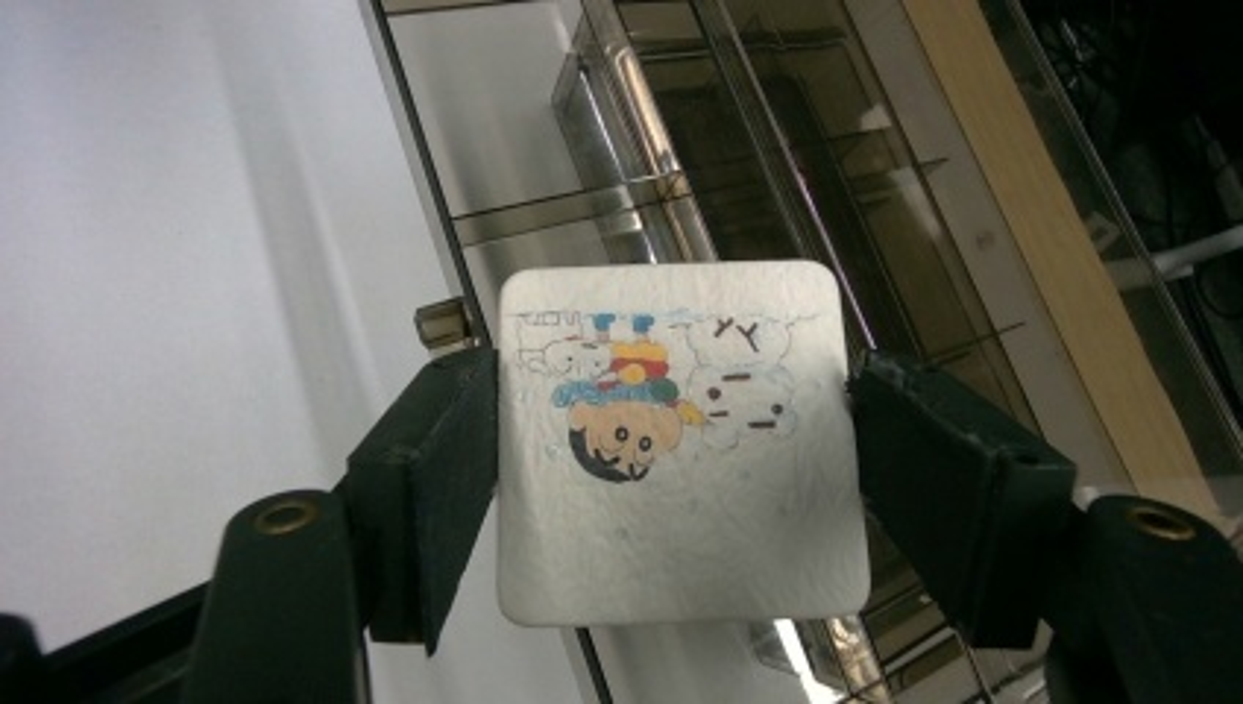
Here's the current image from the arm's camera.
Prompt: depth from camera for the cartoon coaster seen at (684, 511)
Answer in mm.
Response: about 89 mm

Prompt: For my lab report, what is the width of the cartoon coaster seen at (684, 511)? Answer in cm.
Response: about 5.0 cm

